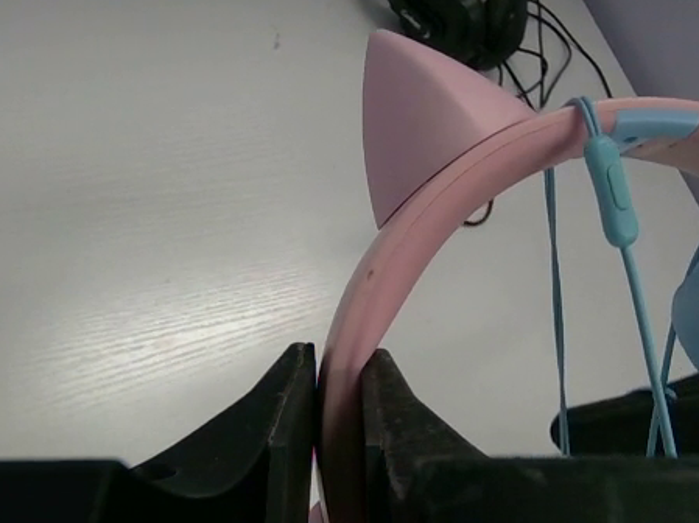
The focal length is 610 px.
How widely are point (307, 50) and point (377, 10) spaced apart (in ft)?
0.352

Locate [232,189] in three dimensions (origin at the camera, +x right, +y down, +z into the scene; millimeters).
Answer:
(-84, -52, 446)

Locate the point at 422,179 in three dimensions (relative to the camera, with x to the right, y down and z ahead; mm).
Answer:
(17, -19, 140)

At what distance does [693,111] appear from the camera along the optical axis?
14.7cm

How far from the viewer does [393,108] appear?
0.490 feet

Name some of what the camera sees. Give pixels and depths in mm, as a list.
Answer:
- pink headband (483, 173): 135 mm

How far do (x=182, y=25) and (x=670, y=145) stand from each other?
0.429 m

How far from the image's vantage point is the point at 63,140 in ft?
1.337

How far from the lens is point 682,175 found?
713 mm

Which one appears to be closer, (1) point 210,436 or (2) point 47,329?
(1) point 210,436

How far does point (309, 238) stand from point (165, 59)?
0.174 m

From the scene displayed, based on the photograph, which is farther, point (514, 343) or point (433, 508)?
point (514, 343)

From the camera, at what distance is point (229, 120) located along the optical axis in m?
0.470

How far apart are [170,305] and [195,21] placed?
24.5 cm

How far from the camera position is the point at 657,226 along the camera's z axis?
64.4 centimetres

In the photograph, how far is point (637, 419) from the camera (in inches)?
9.37

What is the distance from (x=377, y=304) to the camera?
13.2 cm

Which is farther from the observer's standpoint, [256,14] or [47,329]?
[256,14]
